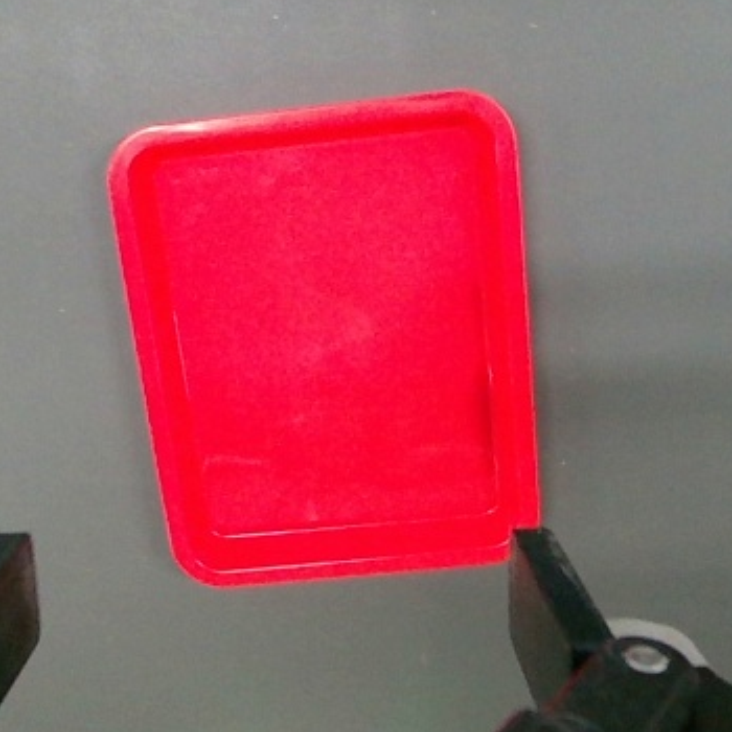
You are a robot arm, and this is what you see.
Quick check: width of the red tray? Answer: 26.8 cm
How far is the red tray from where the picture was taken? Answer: 56.6 cm
